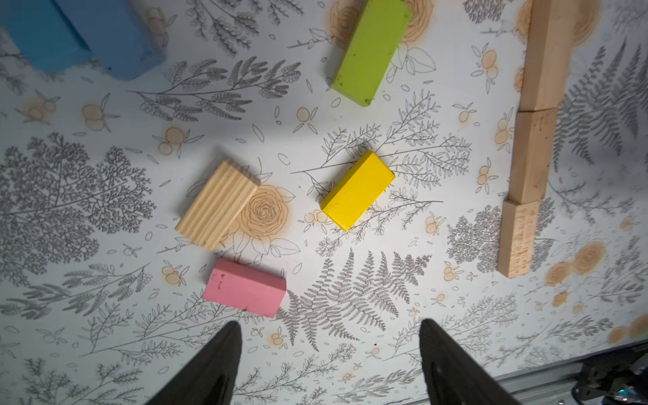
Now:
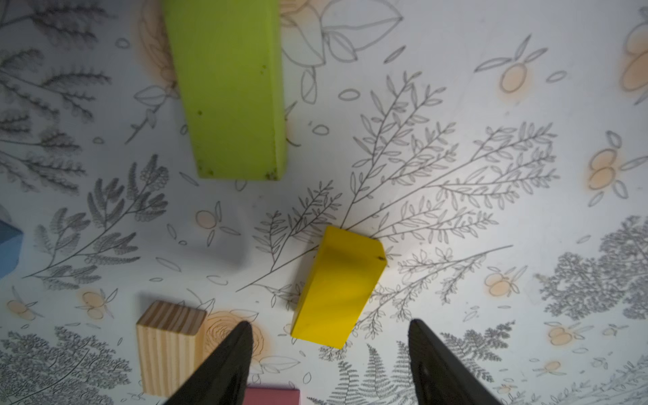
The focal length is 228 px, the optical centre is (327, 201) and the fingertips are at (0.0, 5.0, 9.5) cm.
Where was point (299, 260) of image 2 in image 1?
[341, 166]
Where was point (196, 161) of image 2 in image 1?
[325, 77]
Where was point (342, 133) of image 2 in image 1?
[394, 103]
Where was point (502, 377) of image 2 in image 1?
[414, 301]
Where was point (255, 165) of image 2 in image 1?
[362, 92]
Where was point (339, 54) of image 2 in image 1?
[408, 68]
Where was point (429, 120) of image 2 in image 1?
[430, 118]
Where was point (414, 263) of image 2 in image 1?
[398, 194]
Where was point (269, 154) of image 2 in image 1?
[373, 90]
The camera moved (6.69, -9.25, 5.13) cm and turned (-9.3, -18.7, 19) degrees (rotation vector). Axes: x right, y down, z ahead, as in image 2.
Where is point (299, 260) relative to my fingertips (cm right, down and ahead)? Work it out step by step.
In image 1: (341, 166)
Lens distortion: small
Without the rotation = (341, 166) rotated by (9.3, 18.7, -19) degrees = (400, 107)
Shift in y = 107 - 260 = -153 px
Pixels from centre = 107 - 201 = -94 px
Depth = (focal length * move down - pixels from centre * move ahead) / shift = (228 * (-9.25) - (-94) * 5.13) / (-153) = (-2109 - (-482.22)) / (-153) = -1626.78 / (-153) = 10.6 cm
Right of the camera: about -1.3 cm
Down from the camera: about 2.6 cm
Offset = (right, down, depth) - fingertips = (-1.3, 2.6, 10.6) - (0.0, 5.0, 9.5) = (-1.3, -2.4, 1.1) cm
Between the fingers? no
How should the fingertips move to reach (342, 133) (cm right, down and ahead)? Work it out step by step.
In image 1: (394, 103)
Lens distortion: small
Without the rotation = (394, 103) rotated by (9.3, 18.7, -19) degrees = (443, 0)
Shift in y = 0 - 133 = -133 px
Pixels from centre = 0 - 201 = -201 px
Depth = (focal length * move down - pixels from centre * move ahead) / shift = (228 * (-9.25) - (-201) * 5.13) / (-133) = (-2109 - (-1031.13)) / (-133) = -1077.87 / (-133) = 8.1 cm
Right of the camera = (x - centre x) * depth / focal length = (342 - 327) * 8.1 / 228 = 0.5 cm
Down from the camera = (y - centre y) * depth / focal length = (133 - 201) * 8.1 / 228 = -2.4 cm
Offset = (right, down, depth) - fingertips = (0.5, -2.4, 8.1) - (0.0, 5.0, 9.5) = (0.5, -7.4, -1.4) cm
Between the fingers? no
